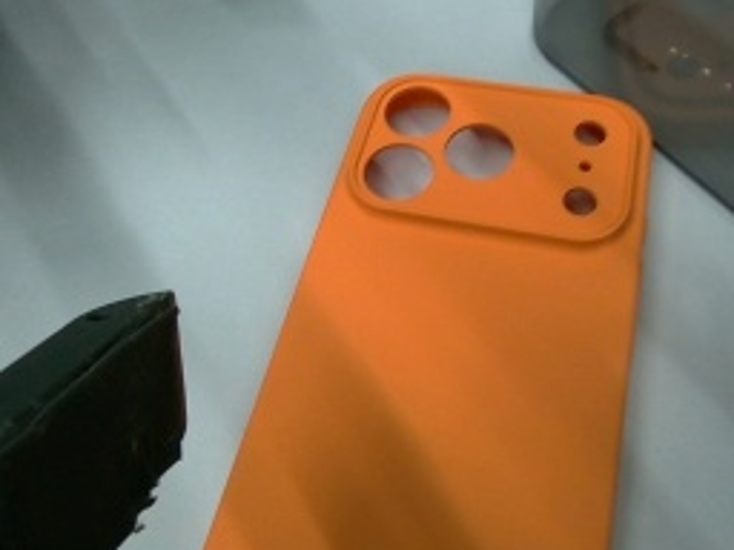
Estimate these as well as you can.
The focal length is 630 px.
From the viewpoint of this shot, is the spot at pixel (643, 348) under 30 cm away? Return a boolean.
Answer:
true
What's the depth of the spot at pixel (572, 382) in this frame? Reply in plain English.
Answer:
From the viewpoint of this photo, the spot at pixel (572, 382) is 12.2 cm away.
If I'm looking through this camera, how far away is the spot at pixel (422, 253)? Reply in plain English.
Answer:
The spot at pixel (422, 253) appears at a camera distance of 14.0 cm.
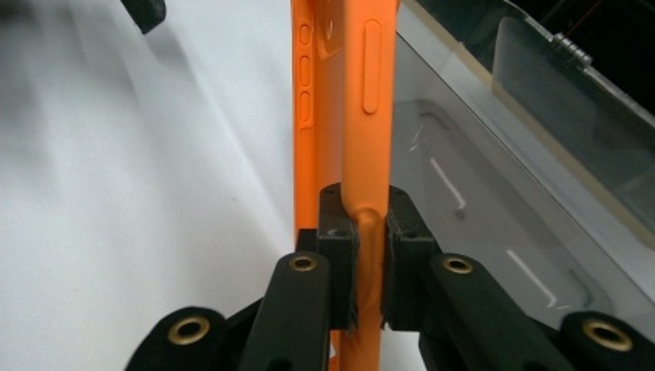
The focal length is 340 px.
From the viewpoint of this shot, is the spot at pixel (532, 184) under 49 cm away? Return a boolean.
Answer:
true
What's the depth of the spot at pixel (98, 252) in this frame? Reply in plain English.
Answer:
From the viewpoint of this photo, the spot at pixel (98, 252) is 14.2 cm away.
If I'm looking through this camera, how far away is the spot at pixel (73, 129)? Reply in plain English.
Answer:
The spot at pixel (73, 129) appears at a camera distance of 17.2 cm.
